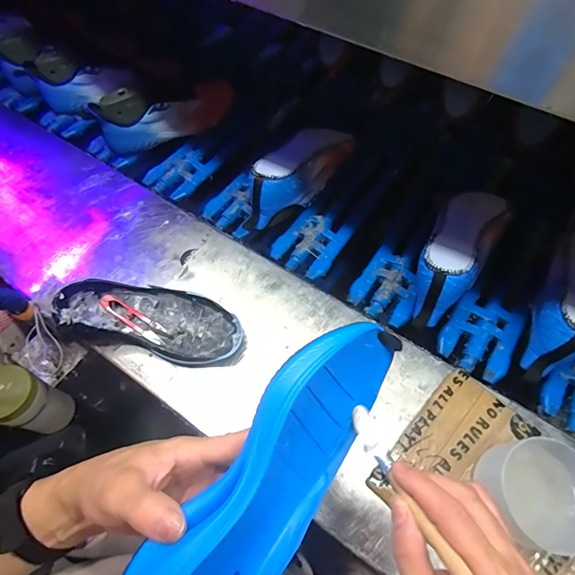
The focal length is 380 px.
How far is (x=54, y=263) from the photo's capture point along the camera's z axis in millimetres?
574

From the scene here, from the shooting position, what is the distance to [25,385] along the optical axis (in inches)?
21.00

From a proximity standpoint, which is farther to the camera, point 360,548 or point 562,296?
point 562,296

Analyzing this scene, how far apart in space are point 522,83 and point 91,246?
2.142 ft

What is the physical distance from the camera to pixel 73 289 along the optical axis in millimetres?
510

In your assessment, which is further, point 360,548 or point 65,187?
point 65,187

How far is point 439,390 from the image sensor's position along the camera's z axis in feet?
1.532

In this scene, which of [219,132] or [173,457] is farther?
[219,132]

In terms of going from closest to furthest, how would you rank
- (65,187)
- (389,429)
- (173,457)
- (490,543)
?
1. (490,543)
2. (173,457)
3. (389,429)
4. (65,187)

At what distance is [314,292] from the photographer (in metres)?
0.539

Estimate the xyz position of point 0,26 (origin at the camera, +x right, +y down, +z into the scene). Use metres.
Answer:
(-0.609, -0.554, 0.817)

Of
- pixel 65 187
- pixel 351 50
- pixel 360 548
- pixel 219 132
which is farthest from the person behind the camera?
pixel 351 50

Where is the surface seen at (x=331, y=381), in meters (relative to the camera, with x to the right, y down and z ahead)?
(0.035, 0.073, 0.300)

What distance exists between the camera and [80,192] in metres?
0.647

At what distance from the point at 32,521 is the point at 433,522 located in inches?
11.94

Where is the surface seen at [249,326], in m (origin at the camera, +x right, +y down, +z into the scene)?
(-0.052, 0.053, 0.523)

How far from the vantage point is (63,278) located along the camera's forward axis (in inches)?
21.85

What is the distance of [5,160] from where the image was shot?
66.8cm

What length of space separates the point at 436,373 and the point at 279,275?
0.802 ft

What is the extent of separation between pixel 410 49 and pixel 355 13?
0.443ft

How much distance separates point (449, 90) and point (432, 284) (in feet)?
1.539

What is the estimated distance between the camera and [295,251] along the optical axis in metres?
0.611

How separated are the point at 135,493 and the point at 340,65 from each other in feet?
2.933
